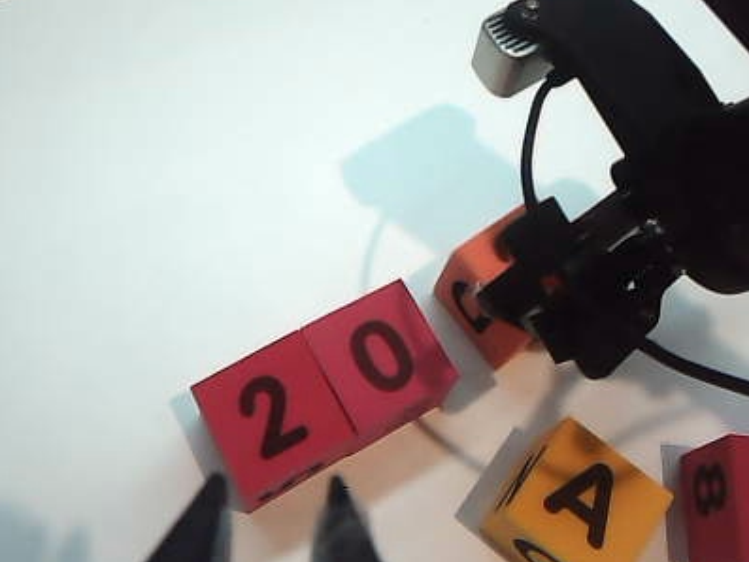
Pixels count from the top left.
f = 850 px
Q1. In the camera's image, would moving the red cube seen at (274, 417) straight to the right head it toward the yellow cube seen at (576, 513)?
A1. yes

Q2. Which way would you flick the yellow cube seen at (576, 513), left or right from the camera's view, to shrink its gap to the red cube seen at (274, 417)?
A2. left

